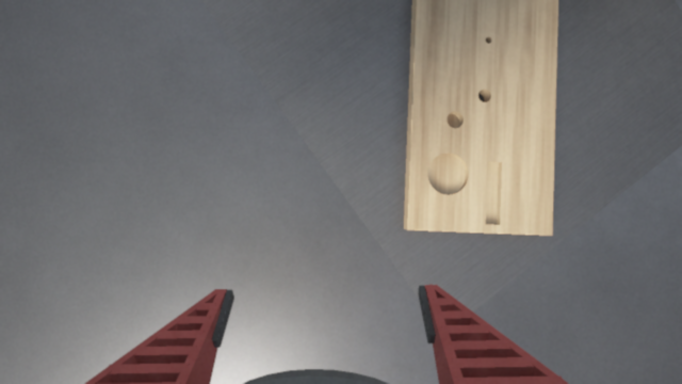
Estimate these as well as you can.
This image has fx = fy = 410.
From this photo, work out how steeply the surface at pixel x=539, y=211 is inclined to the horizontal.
Around 0°
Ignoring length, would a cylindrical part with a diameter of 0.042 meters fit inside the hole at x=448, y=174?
No
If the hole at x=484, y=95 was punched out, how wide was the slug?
Around 0.008 meters
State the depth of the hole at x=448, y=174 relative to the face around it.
Around 0.004 meters
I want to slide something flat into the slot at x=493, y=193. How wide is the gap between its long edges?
Around 0.009 meters
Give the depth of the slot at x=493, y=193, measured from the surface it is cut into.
Around 0.004 meters
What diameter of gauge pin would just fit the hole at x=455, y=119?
Around 0.010 meters
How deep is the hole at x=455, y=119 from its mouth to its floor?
Around 0.007 meters
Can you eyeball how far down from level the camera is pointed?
Around 84°
